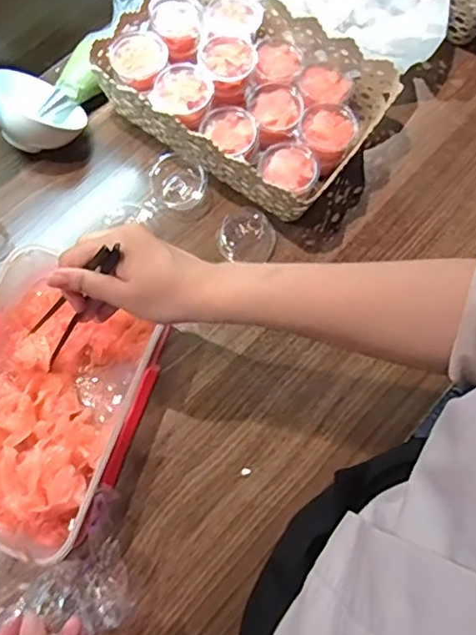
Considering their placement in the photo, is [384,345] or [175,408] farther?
[175,408]

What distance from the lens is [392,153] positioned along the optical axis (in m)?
0.701

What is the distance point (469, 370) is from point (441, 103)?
0.446 metres

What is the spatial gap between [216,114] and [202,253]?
0.497 feet

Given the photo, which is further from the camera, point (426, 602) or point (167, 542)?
point (167, 542)

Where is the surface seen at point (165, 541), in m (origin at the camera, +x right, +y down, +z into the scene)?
(-0.067, 0.205, 0.555)

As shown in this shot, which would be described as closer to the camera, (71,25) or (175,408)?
(175,408)

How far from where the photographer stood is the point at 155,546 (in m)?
0.553

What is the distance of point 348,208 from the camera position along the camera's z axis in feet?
2.205

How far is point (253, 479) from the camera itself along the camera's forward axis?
22.94 inches

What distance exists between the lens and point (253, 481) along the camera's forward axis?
582 mm

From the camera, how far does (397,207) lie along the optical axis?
67.0 centimetres

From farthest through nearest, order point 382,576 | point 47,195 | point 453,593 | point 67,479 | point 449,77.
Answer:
point 449,77 → point 47,195 → point 67,479 → point 382,576 → point 453,593

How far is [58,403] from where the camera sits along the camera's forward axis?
0.563 metres

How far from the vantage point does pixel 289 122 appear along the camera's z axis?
636mm

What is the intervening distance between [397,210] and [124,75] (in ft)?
1.089

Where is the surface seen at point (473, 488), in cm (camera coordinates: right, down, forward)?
(9.2, 6.7, 24.4)

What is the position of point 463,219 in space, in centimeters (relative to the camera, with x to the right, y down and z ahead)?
(25.0, -10.9, 67.5)

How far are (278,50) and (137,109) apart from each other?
18.0cm

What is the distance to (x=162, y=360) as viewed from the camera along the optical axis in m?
0.604

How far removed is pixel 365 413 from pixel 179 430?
0.185 meters

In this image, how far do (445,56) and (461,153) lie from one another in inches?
5.44

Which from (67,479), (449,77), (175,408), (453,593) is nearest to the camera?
(453,593)
